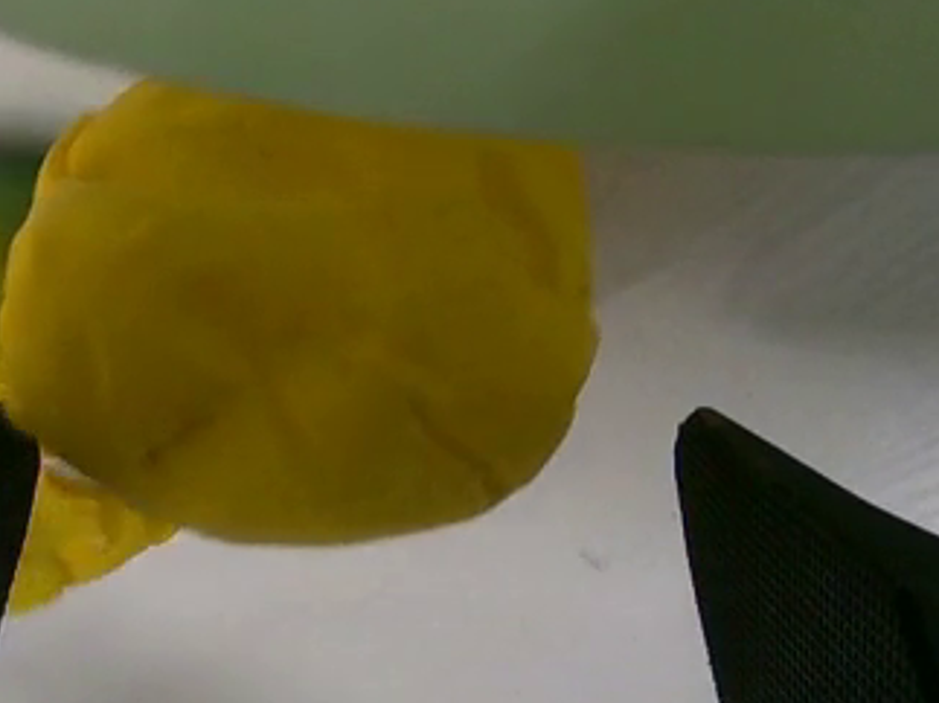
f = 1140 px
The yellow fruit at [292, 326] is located 3 cm from the end effector's fingertips.
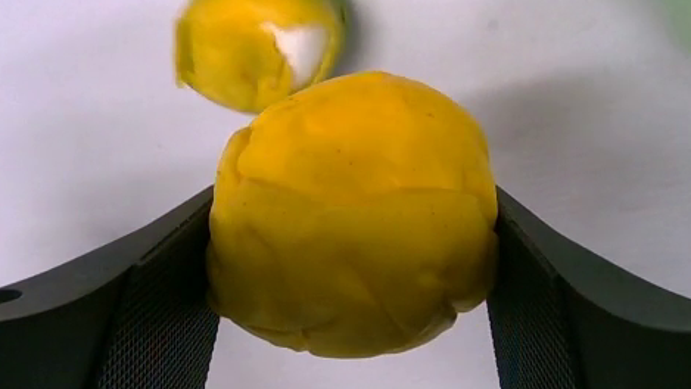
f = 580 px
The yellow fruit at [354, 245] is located 5 cm from the end effector's fingertips.
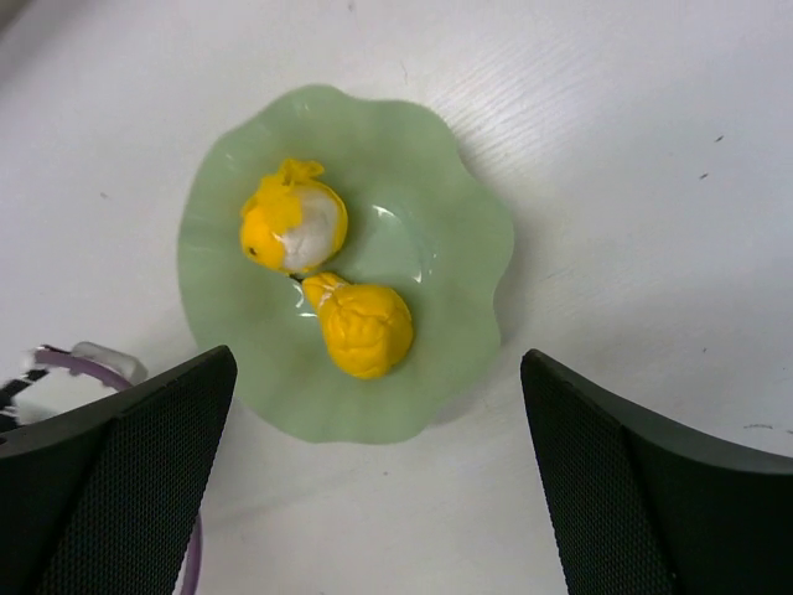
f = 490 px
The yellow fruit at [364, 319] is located 16 cm from the end effector's fingertips.
